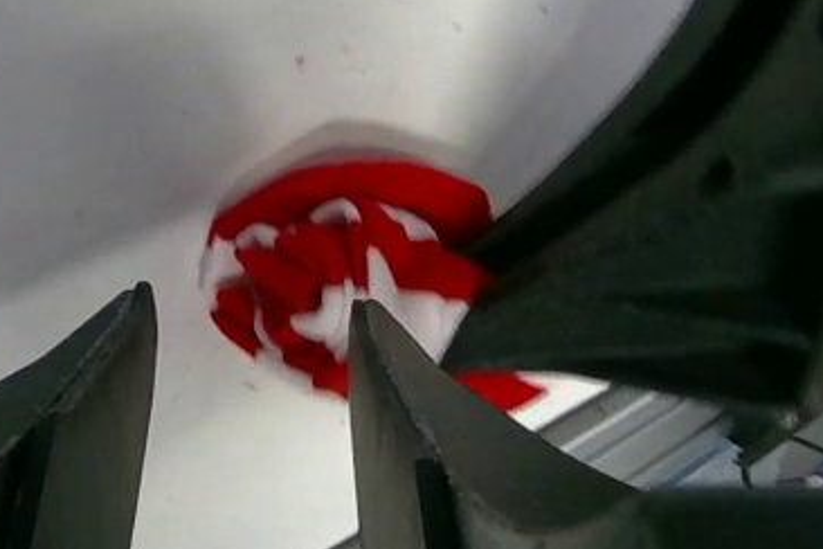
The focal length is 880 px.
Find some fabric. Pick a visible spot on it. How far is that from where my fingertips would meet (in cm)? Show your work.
Where the fingertips would meet: pixel (251, 315), depth: about 14.9 cm
Fabric: pixel (327, 237), depth: about 18.2 cm
Forward = object depth - fingertip depth = 18.2 - 14.9 = 3.3 cm
Right of the fingertips: about 1.4 cm
Down from the fingertips: about -1.2 cm
Total distance = sqrt(forward^2 + right^2 + down^2) = sqrt(3.3^2 + 1.4^2 + (-1.2)^2) = 3.8 cm
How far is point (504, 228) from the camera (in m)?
0.20
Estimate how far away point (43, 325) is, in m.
0.18
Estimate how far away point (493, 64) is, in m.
0.22
